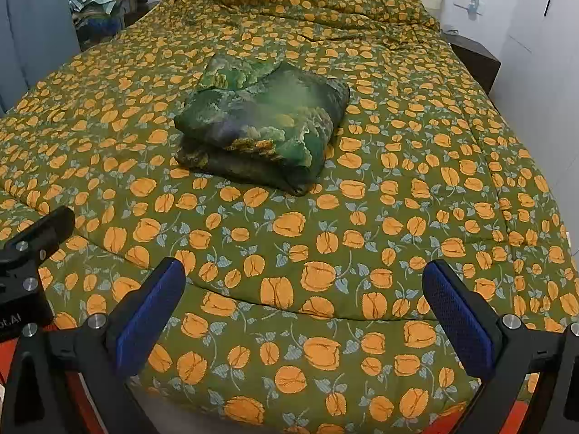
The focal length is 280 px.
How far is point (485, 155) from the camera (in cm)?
59.8
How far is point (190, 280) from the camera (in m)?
0.367
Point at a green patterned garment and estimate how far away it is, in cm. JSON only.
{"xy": [264, 125], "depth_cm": 45.2}
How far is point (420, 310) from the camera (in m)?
0.352
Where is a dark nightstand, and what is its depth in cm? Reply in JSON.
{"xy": [476, 57], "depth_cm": 140.5}
